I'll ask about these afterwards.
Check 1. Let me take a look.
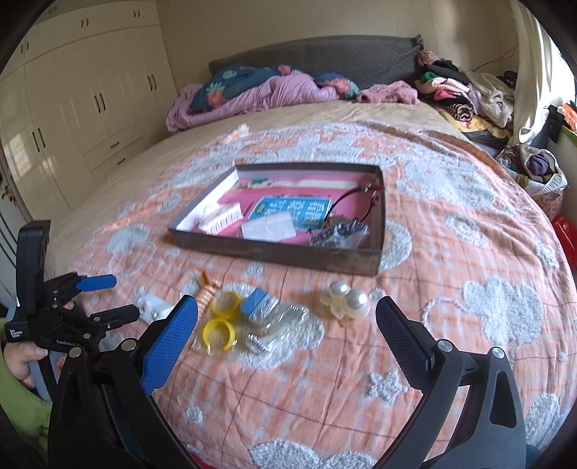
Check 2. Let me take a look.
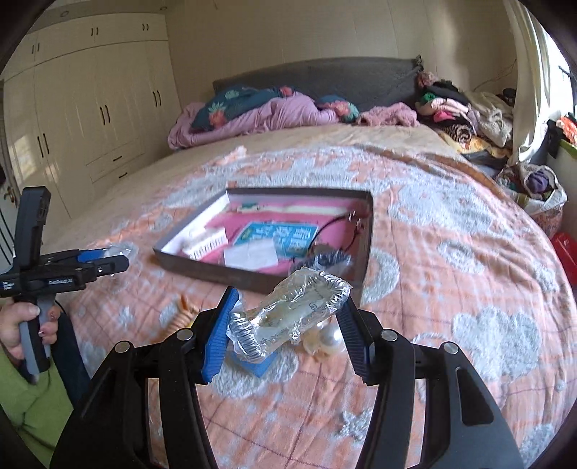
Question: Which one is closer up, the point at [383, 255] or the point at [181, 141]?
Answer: the point at [383, 255]

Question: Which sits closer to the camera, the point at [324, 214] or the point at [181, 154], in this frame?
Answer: the point at [324, 214]

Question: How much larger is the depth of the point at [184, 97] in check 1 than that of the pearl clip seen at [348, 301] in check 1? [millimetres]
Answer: 1253mm

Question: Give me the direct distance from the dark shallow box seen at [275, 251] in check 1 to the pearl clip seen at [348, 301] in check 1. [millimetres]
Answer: 105mm

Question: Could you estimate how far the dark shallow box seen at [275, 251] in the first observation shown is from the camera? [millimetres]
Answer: 255mm

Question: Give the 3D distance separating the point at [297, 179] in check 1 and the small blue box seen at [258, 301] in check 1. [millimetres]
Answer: 288mm

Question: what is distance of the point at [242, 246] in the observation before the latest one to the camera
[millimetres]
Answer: 269mm

